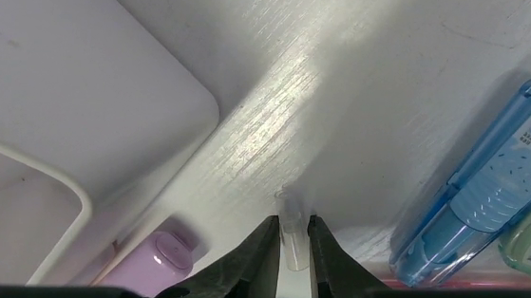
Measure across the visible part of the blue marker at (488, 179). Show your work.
Actual size ≈ 2.6 cm
Edges: (467, 156), (521, 216)
Size in the image = √((521 − 467)² + (216 − 156)²) = 81 px
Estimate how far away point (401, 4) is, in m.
0.110
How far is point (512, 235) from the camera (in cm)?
12.1
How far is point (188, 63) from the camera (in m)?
0.133
